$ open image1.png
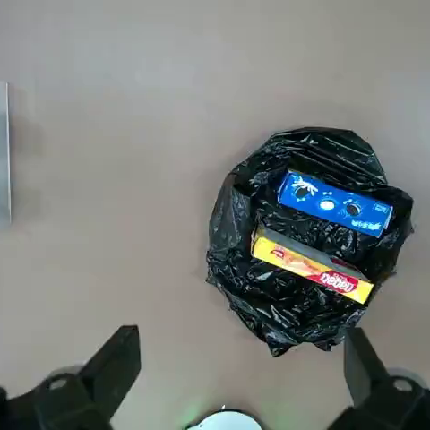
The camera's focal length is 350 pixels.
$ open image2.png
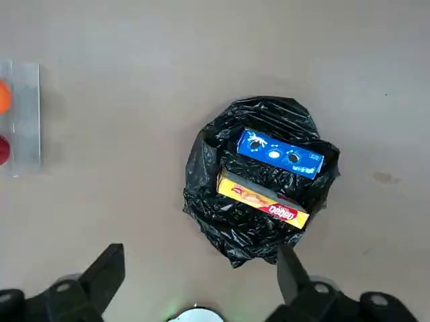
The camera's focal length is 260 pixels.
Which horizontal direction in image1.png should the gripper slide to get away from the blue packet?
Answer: Left
